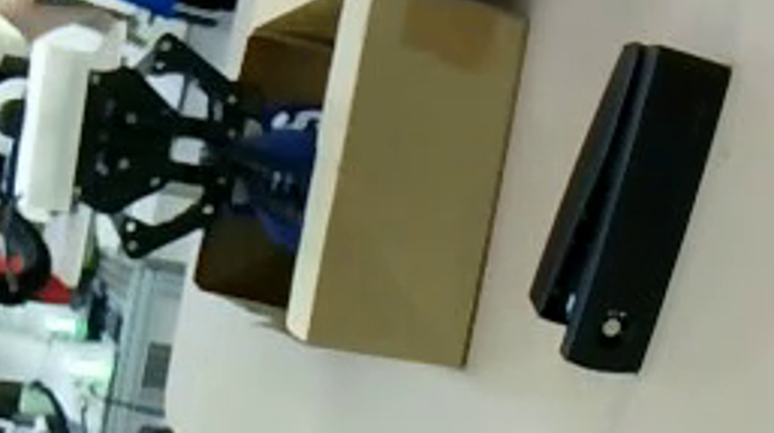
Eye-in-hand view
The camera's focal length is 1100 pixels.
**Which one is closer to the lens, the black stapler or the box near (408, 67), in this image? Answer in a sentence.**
Between the box near (408, 67) and the black stapler, the nearer to the camera turns out to be the black stapler.

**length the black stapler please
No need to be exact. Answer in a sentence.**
The overall length of the black stapler works out to 120 mm.

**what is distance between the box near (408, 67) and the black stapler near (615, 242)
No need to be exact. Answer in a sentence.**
The black stapler near (615, 242) lies at a distance from the box near (408, 67) of about 168 mm.

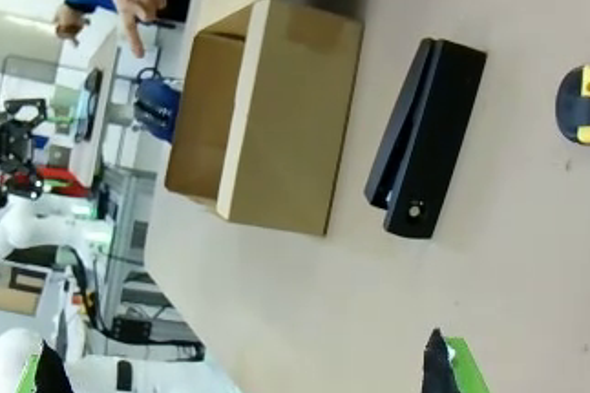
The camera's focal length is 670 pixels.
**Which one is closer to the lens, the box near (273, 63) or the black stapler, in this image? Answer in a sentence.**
Between the black stapler and the box near (273, 63), the nearer to the camera turns out to be the black stapler.

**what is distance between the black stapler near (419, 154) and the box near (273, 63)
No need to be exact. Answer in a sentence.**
The box near (273, 63) lies at a distance from the black stapler near (419, 154) of about 166 mm.

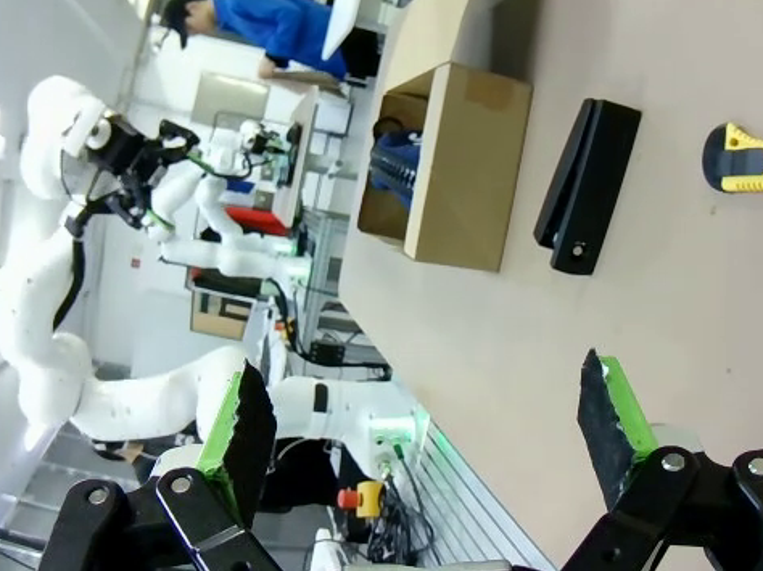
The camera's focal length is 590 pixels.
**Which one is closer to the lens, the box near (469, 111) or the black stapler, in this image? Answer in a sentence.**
Between the black stapler and the box near (469, 111), the nearer to the camera turns out to be the black stapler.

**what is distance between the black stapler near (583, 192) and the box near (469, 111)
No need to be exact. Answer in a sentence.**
The box near (469, 111) lies at a distance from the black stapler near (583, 192) of about 166 mm.

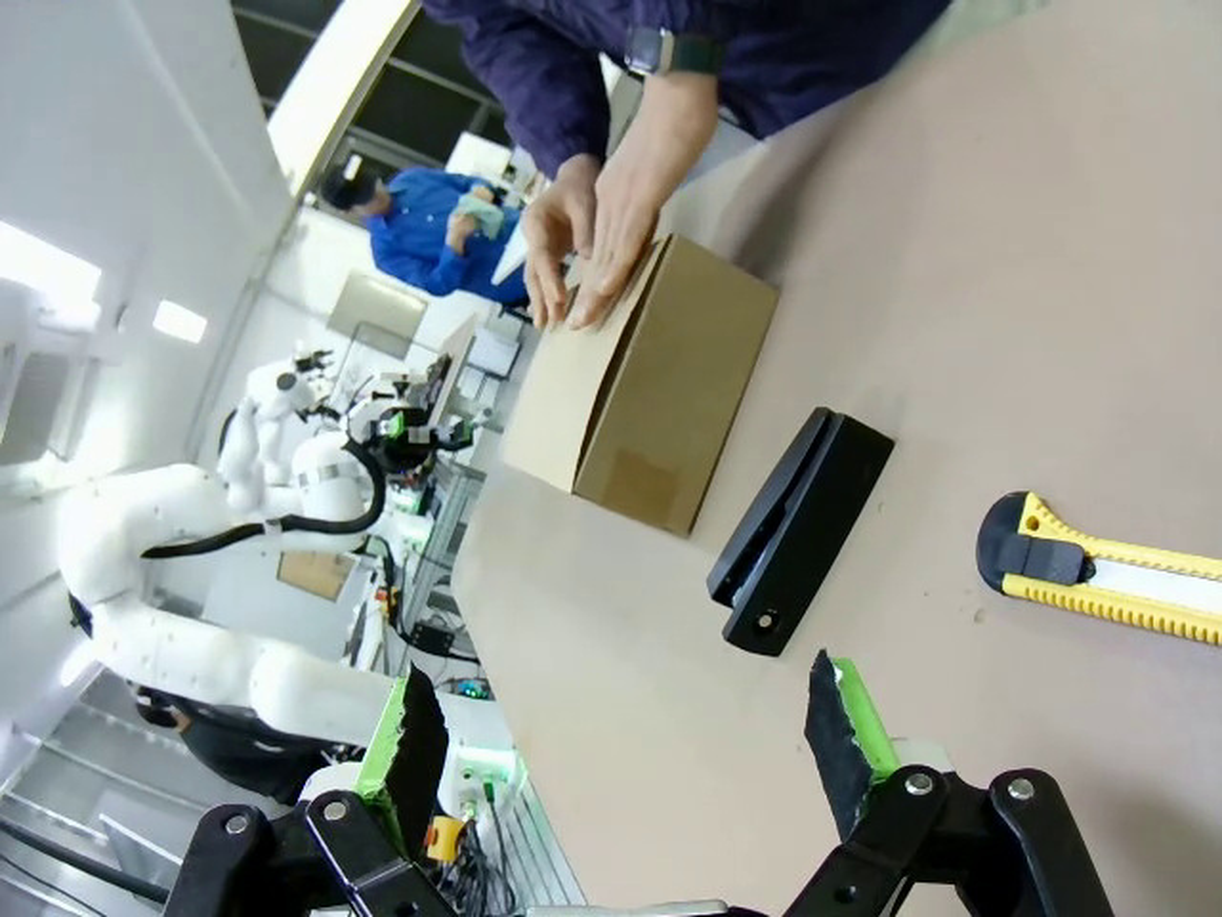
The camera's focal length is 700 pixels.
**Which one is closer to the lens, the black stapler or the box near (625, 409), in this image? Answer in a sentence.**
Between the box near (625, 409) and the black stapler, the nearer to the camera turns out to be the black stapler.

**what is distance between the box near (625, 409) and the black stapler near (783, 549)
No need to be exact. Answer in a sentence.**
The black stapler near (783, 549) lies at a distance from the box near (625, 409) of about 163 mm.

